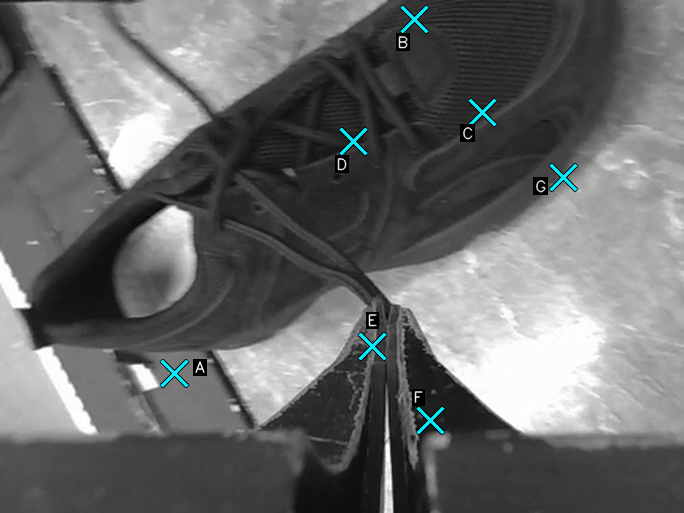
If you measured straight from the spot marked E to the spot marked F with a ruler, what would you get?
Around 3.6 cm.
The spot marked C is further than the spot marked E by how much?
Around 10.2 cm.
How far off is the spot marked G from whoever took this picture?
Around 26.7 cm.
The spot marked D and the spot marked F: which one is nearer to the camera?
The spot marked F.
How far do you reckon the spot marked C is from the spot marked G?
Around 7.0 cm.
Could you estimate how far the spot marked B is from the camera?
Around 21.7 cm.
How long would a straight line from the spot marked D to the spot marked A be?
Around 23.0 cm.
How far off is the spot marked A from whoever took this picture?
Around 39.3 cm.
